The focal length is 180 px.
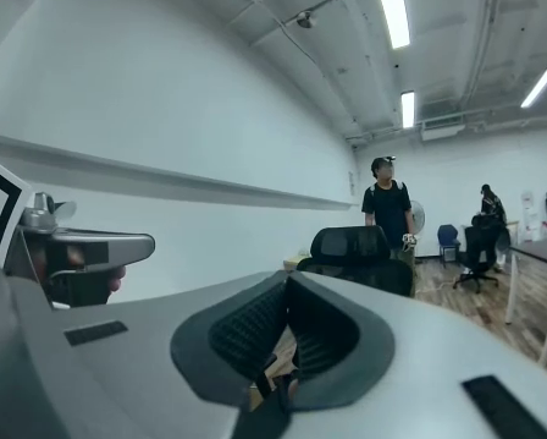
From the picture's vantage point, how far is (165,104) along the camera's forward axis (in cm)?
91.9

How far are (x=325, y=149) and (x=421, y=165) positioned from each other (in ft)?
8.277

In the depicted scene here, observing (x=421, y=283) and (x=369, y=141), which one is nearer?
(x=421, y=283)

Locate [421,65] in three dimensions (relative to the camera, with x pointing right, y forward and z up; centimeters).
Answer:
(221.7, 161.9, 219.6)

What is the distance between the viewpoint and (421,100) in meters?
2.407

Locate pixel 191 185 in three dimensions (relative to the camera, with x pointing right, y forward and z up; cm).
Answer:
(-58.3, 123.0, 22.6)

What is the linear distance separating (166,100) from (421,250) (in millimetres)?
4808

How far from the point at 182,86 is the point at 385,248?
1.513 meters

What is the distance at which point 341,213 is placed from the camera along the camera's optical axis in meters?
3.441

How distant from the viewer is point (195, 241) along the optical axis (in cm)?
125.6

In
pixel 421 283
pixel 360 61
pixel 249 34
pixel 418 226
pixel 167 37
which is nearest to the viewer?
pixel 167 37

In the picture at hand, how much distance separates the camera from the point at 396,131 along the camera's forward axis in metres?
3.314

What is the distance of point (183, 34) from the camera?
0.903m

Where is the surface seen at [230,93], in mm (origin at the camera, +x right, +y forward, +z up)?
(-387, 1307, 1042)

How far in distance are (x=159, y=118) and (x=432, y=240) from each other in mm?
4807

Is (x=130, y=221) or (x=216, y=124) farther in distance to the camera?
(x=216, y=124)

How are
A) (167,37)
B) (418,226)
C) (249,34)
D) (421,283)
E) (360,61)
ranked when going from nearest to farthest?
(167,37), (249,34), (360,61), (421,283), (418,226)

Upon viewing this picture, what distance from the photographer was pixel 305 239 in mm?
2360

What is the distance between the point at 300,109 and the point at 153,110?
195.3 cm

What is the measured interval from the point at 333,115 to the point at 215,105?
8.280ft

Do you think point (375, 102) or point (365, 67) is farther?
point (375, 102)

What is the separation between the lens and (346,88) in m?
2.337

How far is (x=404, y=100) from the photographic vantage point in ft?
6.108
